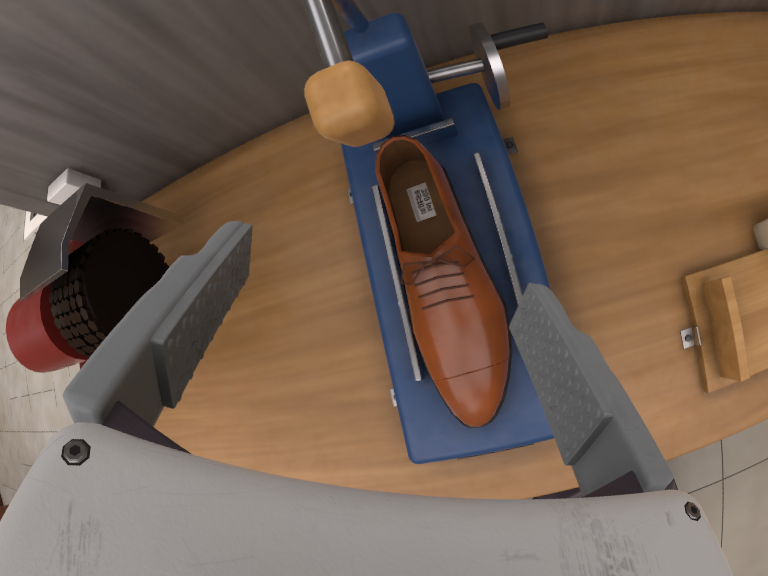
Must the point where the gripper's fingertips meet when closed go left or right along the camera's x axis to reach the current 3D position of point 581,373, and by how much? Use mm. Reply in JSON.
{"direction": "right", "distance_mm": 54}

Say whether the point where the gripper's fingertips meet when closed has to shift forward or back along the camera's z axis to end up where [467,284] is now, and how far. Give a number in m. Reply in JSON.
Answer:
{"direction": "forward", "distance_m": 0.206}

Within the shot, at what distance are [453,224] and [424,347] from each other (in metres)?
0.12

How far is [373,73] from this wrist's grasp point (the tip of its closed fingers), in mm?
281

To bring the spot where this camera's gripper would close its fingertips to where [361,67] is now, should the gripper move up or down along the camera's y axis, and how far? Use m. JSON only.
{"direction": "up", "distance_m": 0.096}

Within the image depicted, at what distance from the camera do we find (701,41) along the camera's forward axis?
398 millimetres

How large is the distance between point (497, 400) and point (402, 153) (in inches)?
10.82

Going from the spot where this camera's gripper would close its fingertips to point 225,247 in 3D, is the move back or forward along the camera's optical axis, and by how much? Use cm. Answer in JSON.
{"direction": "back", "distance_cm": 3.0}

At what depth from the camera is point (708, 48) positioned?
0.39 metres

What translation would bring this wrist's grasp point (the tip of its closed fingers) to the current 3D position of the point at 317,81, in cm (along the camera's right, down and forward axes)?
(-3.2, -8.9, 1.4)

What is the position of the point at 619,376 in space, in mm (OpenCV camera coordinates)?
(285, 107, 415)

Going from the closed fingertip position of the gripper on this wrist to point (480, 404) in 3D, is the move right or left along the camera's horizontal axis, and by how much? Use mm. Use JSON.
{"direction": "right", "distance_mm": 93}

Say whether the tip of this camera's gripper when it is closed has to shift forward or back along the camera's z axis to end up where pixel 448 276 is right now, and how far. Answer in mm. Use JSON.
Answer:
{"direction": "forward", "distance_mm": 204}

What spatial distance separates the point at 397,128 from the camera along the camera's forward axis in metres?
0.45

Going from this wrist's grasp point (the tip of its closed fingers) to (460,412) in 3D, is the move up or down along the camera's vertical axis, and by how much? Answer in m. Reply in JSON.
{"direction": "down", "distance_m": 0.128}

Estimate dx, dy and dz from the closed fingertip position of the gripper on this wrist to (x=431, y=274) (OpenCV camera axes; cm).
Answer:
(4.0, -0.9, 20.7)

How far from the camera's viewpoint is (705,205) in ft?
1.29

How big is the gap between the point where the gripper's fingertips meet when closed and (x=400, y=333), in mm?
303

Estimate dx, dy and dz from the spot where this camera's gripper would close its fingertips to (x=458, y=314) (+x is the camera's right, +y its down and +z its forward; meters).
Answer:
(0.067, 0.028, 0.216)

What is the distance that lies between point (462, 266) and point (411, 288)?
0.175 feet
